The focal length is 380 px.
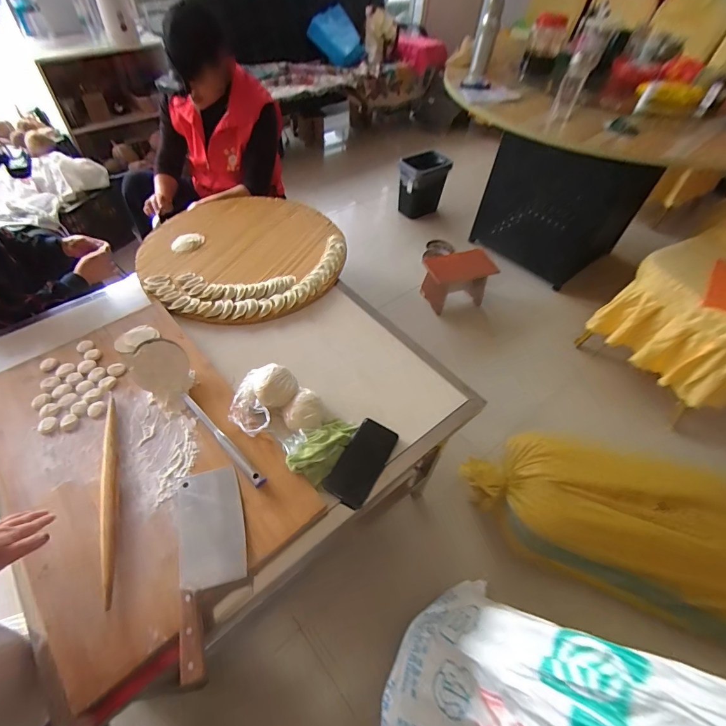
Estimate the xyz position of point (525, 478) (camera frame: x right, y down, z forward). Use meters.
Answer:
(0.462, 0.333, 1.116)

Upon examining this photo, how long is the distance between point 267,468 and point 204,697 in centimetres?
79.6

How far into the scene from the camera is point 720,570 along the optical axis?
39.08 inches

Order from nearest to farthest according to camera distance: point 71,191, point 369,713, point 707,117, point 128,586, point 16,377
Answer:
point 128,586 < point 16,377 < point 369,713 < point 707,117 < point 71,191

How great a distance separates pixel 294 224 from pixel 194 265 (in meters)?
0.329

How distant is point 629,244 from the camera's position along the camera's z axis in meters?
2.321

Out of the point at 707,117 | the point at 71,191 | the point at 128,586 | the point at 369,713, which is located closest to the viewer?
the point at 128,586

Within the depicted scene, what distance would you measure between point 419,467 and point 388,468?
1.183ft

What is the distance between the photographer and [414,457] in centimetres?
74.9

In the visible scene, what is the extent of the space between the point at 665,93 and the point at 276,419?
67.13 inches

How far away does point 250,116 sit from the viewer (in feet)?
4.076

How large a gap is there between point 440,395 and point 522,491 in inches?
20.11

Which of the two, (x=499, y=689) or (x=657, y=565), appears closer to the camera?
(x=499, y=689)

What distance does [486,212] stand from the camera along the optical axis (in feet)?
6.532

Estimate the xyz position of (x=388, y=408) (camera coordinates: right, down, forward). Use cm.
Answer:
(4.9, 9.6, 79.8)

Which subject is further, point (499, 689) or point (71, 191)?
point (71, 191)

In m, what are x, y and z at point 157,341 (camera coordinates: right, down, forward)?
(-0.422, -0.044, 0.757)

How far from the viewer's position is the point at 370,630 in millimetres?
1131

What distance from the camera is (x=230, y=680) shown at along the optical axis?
0.993 m

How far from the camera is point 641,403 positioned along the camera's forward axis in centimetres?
148.6

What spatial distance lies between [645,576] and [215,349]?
124.7 centimetres

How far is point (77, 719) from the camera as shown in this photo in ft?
1.508

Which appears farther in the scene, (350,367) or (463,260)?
(463,260)
